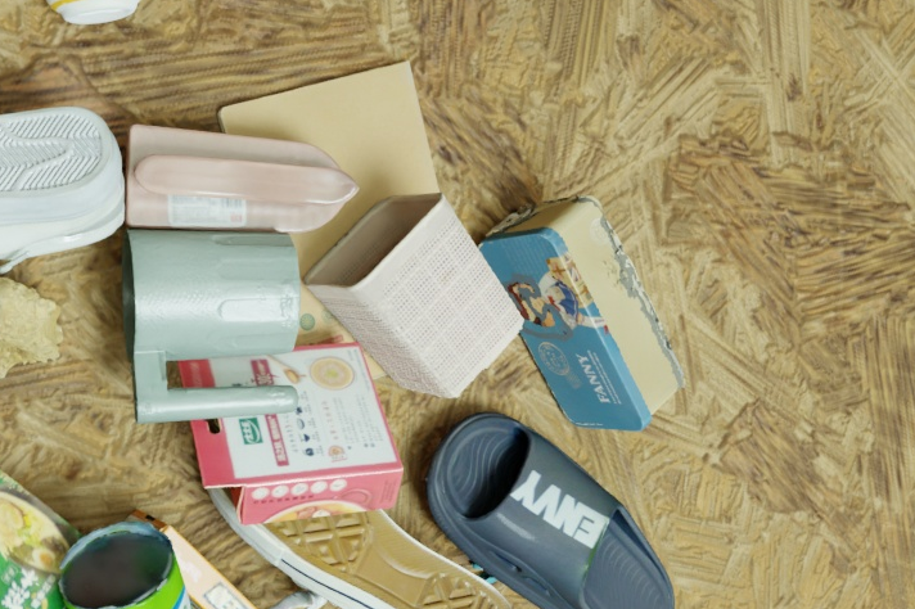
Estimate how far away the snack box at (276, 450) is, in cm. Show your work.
Opposite edges: (194, 446), (386, 422)
Real span ≈ 12.5 cm
Span in pixels = √((386 − 194)² + (446 − 422)²) = 193 px
Focal length ≈ 1180 px
Depth = focal length × real span / span in pixels = 1180 × 12.5 / 193 = 76.4 cm
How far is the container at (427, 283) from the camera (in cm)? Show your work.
Opposite edges: (356, 222), (490, 365)
Real span ≈ 13.2 cm
Span in pixels = √((490 − 356)² + (365 − 222)²) = 196 px
Depth = focal length × real span / span in pixels = 1180 × 13.2 / 196 = 79.5 cm
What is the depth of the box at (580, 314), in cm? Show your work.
Opposite edges: (533, 207), (641, 430)
Real span ≈ 18.0 cm
Span in pixels = √((641 − 533)² + (430 − 207)²) = 248 px
Depth = focal length × real span / span in pixels = 1180 × 18.0 / 248 = 85.6 cm
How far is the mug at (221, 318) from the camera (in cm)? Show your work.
Opposite edges: (210, 230), (210, 418)
Real span ≈ 11.8 cm
Span in pixels = 418 − 230 = 188 px
Depth = focal length × real span / span in pixels = 1180 × 11.8 / 188 = 74.1 cm
